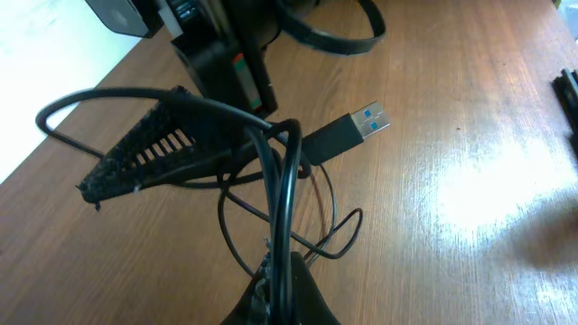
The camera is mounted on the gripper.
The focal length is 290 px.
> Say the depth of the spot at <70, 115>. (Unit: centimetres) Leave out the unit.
47.4
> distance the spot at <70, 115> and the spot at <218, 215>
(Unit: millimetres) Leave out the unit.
333
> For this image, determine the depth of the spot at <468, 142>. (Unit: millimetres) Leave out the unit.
380
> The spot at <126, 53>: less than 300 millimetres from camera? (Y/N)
N.
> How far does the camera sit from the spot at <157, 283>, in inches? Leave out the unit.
11.8
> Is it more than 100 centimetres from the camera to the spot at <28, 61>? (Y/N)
N.
